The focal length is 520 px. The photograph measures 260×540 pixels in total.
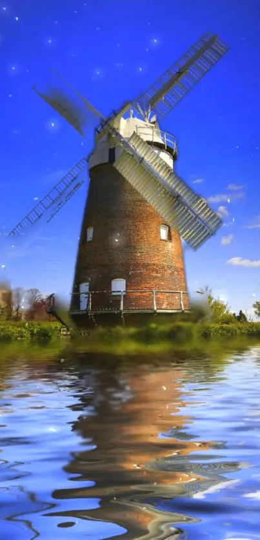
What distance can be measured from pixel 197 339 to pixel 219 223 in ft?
21.4

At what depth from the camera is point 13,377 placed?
10172mm

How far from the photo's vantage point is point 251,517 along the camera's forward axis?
279 cm

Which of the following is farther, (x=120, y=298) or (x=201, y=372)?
(x=120, y=298)

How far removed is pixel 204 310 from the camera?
2433cm

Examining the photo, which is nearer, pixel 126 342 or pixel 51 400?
pixel 51 400

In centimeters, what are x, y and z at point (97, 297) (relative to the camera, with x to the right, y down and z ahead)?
(-145, 123, 2327)

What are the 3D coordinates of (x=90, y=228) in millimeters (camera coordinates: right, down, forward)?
(-1898, -2007, 25016)

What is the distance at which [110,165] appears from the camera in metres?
24.7

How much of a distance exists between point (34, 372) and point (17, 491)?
8.07m

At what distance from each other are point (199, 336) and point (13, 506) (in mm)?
23479

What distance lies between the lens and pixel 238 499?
10.0 feet

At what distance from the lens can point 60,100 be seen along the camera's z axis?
26328 mm

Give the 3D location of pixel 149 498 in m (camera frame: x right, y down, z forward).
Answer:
(0.11, 1.35, 3.07)

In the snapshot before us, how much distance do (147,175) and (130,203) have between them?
5.48ft

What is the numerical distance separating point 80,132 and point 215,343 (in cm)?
1230

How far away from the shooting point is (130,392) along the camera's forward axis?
7867mm

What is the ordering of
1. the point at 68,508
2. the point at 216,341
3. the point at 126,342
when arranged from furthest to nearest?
the point at 216,341 > the point at 126,342 > the point at 68,508

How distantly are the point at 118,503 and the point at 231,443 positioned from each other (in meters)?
1.85

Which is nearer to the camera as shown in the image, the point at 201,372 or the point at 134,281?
the point at 201,372

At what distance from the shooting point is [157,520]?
2.73 metres

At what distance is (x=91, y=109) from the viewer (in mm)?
25375

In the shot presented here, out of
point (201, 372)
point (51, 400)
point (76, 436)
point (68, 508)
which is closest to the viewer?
point (68, 508)
